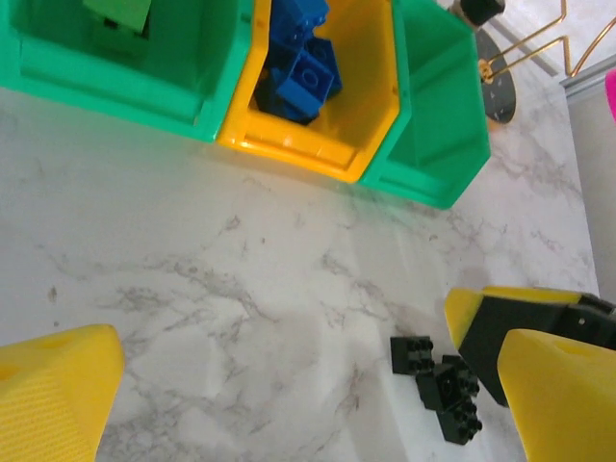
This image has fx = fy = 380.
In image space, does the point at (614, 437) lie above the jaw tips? no
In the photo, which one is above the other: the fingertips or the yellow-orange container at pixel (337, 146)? the yellow-orange container at pixel (337, 146)
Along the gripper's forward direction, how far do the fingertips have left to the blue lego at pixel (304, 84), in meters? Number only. 0.213
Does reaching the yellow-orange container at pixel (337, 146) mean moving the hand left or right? right
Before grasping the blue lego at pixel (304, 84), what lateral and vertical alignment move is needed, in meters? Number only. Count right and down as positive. [-0.006, -0.031]
